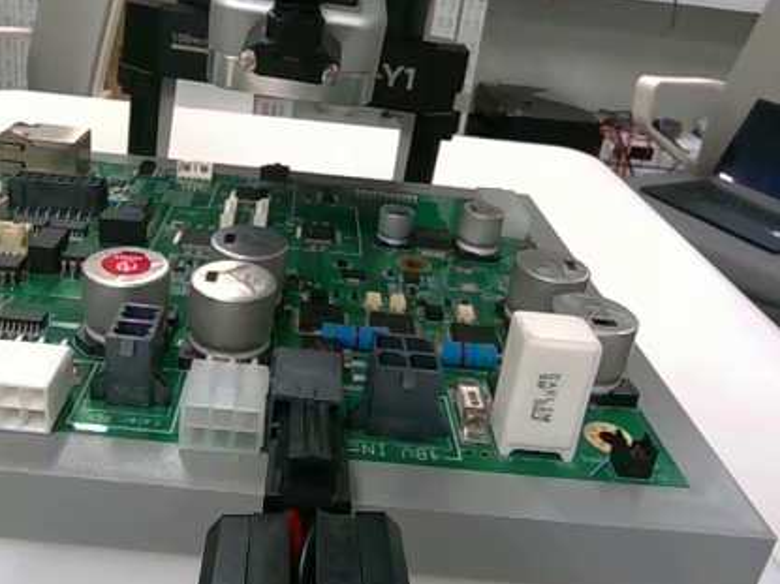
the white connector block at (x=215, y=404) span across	1.5cm
